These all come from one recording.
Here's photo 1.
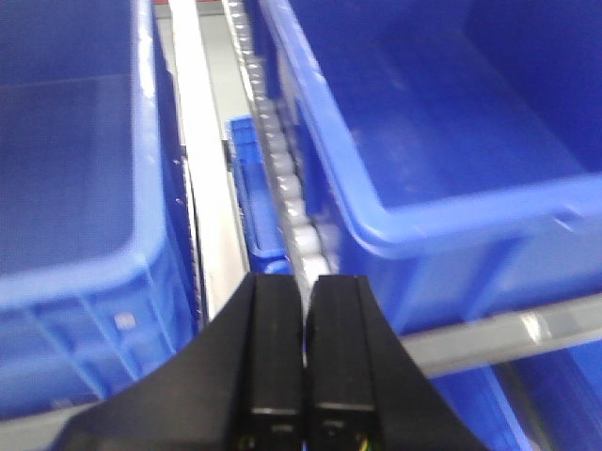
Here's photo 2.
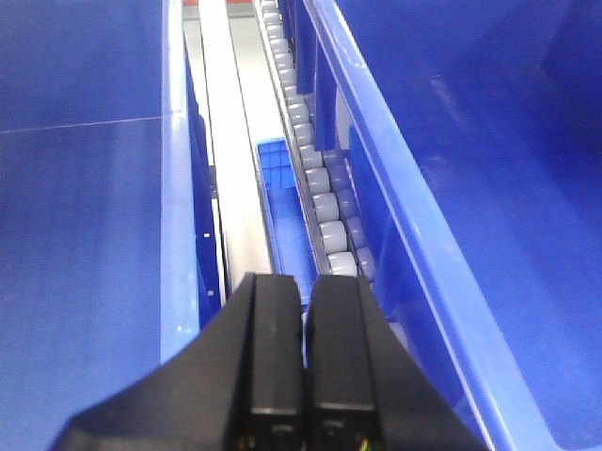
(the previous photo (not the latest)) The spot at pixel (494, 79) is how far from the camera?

Its depth is about 603 millimetres.

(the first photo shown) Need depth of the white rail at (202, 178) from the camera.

Roughly 459 millimetres.

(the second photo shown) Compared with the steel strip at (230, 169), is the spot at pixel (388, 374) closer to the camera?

Yes

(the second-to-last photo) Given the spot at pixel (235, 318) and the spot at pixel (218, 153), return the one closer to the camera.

I'd say the spot at pixel (235, 318).

